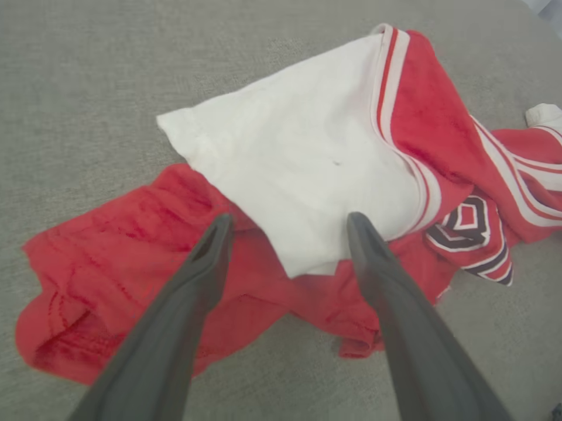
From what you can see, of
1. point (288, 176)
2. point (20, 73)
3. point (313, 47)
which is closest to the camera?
point (288, 176)

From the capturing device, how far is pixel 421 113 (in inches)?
5.92

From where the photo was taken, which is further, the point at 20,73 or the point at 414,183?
the point at 20,73

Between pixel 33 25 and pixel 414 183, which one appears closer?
pixel 414 183

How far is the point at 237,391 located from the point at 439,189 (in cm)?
14.0

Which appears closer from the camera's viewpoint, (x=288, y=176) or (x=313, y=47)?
(x=288, y=176)

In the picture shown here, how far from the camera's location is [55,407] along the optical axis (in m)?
0.123

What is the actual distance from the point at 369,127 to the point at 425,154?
36mm

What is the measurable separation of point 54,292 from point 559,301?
0.329m

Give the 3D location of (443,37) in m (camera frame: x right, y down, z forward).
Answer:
(0.177, -0.189, 0.289)

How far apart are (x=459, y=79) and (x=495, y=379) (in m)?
0.259

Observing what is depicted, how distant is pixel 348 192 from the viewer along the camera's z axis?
11.9 centimetres

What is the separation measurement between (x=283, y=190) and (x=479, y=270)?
5.24 inches

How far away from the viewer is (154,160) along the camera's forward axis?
16.8 cm

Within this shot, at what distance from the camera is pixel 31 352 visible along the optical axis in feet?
0.377

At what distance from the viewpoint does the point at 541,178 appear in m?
0.199

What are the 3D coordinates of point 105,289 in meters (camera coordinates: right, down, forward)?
(-0.071, 0.032, 0.120)

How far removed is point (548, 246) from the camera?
21.9cm

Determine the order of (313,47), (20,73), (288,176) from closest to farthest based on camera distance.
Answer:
(288,176) < (20,73) < (313,47)

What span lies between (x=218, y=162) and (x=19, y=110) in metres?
0.133

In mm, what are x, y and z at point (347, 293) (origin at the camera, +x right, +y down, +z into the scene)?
(34, 42, 145)

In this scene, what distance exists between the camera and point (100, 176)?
15.9 cm

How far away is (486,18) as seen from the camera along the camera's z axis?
34.2 centimetres
